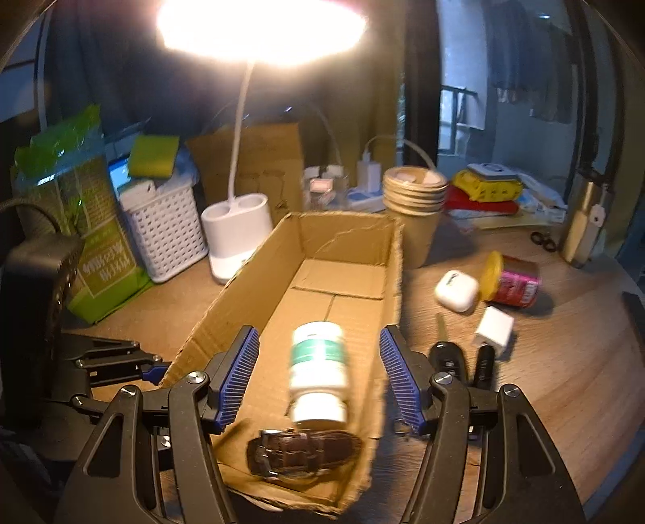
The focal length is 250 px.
**Question:** Which lies at the greater depth: the spot at pixel x=201, y=401 or the spot at pixel x=517, y=262?
A) the spot at pixel x=201, y=401
B) the spot at pixel x=517, y=262
**Answer:** B

**Question:** What's the camera's distance to the spot at pixel x=284, y=336?
A) 213.0 centimeters
B) 47.7 centimeters
C) 22.6 centimeters
D) 100.8 centimeters
**Answer:** C

**Question:** Which has the lower depth value, the spot at pixel x=391, y=464 or the spot at pixel x=408, y=300?
A) the spot at pixel x=408, y=300
B) the spot at pixel x=391, y=464
**Answer:** B

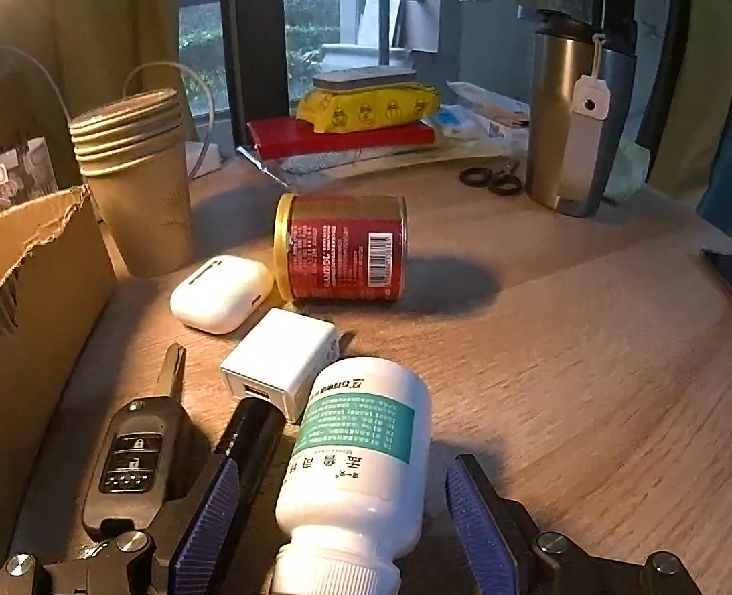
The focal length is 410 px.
**Question:** Which lies at the greater depth: the spot at pixel x=628, y=474 or the spot at pixel x=295, y=553?
A) the spot at pixel x=628, y=474
B) the spot at pixel x=295, y=553
**Answer:** A

**Question:** What's the camera's distance to the spot at pixel x=207, y=224?
A) 57.7 centimeters
B) 15.9 centimeters
C) 30.3 centimeters
**Answer:** C

**Question:** Which has the lower depth value, the spot at pixel x=194, y=517 or the spot at pixel x=293, y=31?
A) the spot at pixel x=293, y=31
B) the spot at pixel x=194, y=517
**Answer:** B

